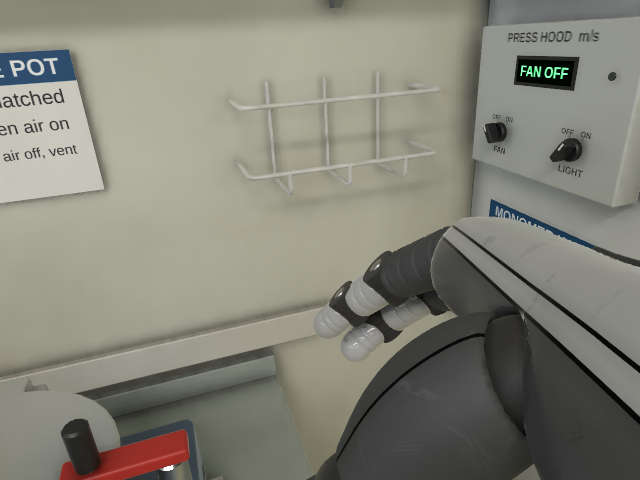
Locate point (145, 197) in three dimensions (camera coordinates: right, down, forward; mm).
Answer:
(-226, -55, 589)

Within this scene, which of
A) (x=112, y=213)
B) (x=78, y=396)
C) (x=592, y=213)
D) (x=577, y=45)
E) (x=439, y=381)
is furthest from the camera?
(x=112, y=213)

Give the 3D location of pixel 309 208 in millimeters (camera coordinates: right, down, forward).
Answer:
(-15, -46, 670)

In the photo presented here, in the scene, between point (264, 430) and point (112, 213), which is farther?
point (264, 430)

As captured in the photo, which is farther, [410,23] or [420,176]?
[420,176]

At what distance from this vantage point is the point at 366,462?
0.09 meters

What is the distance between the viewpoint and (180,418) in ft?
2.18

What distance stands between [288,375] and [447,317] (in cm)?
31.0

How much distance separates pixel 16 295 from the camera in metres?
0.58

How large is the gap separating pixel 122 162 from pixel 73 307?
0.694 feet

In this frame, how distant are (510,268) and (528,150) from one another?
21.18 inches

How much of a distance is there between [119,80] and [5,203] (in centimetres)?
20.0

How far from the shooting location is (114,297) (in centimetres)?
62.5

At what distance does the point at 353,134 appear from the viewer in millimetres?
649

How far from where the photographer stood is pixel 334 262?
28.30 inches

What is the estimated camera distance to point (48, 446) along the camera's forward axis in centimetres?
36.8

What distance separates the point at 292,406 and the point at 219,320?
0.23 m

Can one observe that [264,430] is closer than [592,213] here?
No

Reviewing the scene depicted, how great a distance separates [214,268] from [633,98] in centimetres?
53.2

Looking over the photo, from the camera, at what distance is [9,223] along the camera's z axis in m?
0.55

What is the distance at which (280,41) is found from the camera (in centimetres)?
57.1

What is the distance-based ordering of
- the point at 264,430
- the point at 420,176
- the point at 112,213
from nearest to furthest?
1. the point at 112,213
2. the point at 264,430
3. the point at 420,176

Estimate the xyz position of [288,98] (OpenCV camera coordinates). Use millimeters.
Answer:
(-42, -187, 601)
